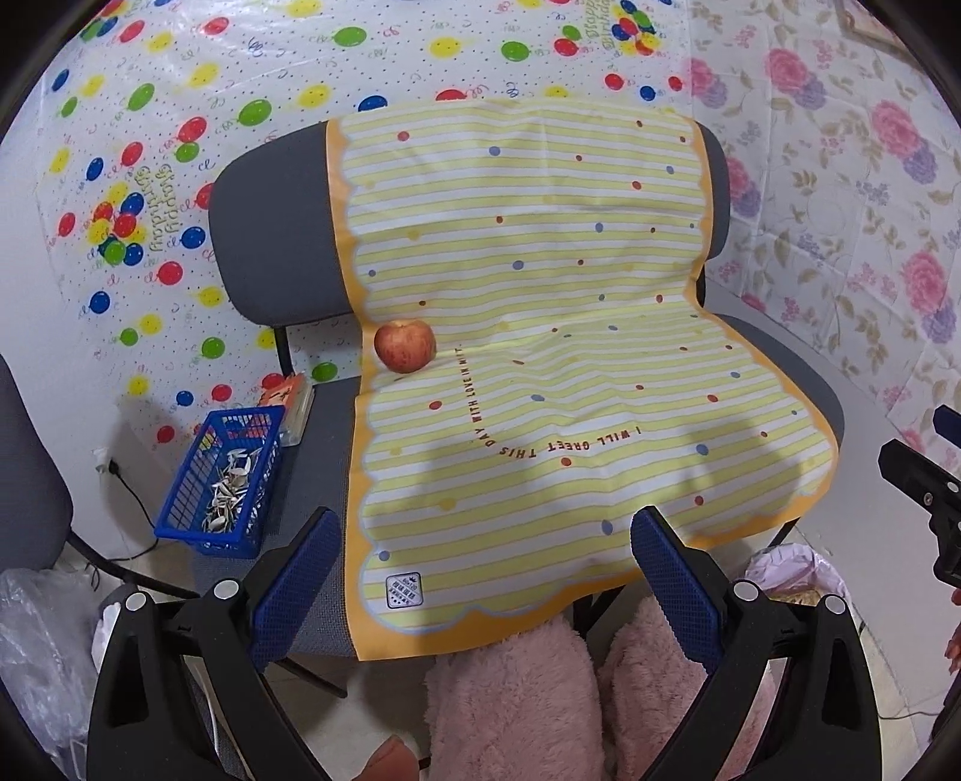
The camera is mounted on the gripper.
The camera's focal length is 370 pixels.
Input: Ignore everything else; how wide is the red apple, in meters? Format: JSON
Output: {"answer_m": 0.081}
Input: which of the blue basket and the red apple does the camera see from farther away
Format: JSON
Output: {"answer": "red apple"}
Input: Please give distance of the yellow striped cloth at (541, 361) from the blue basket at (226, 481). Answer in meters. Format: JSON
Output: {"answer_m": 0.409}
